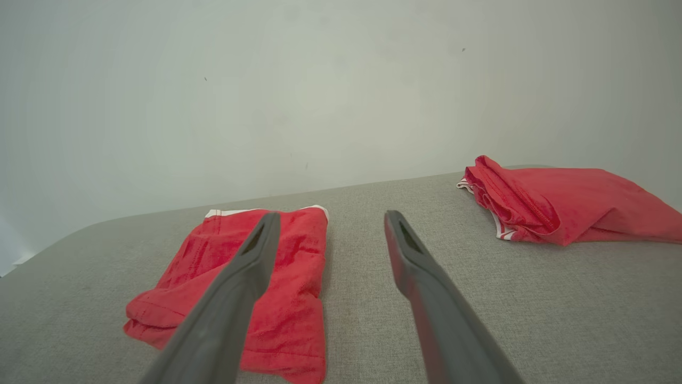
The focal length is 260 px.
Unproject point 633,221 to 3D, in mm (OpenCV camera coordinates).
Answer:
(289, 30, 243)

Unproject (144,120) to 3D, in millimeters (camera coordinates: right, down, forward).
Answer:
(-489, -177, 652)

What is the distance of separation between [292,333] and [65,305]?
0.325 meters

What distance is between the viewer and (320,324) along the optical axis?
0.674 ft

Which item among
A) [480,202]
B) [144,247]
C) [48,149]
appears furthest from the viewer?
[48,149]

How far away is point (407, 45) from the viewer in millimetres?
530

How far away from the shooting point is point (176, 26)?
556mm

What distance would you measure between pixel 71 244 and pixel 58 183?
44.7 cm

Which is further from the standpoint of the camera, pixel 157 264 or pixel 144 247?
pixel 144 247

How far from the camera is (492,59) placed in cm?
52.2

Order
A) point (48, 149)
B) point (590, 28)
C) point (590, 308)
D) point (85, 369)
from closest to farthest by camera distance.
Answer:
point (590, 308), point (85, 369), point (590, 28), point (48, 149)

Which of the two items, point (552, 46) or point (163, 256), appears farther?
point (552, 46)

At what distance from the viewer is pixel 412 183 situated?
45.1cm

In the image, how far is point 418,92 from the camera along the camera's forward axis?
563 mm

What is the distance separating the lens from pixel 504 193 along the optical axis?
0.992 feet

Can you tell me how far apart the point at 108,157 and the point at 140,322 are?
0.720 metres

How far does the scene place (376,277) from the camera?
260 millimetres

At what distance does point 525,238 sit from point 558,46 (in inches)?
18.77

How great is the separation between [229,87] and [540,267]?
0.644m

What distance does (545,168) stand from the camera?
14.43 inches

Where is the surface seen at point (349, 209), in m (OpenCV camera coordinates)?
(0.016, 0.028, 0.392)

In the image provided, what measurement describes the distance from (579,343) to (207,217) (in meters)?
0.353
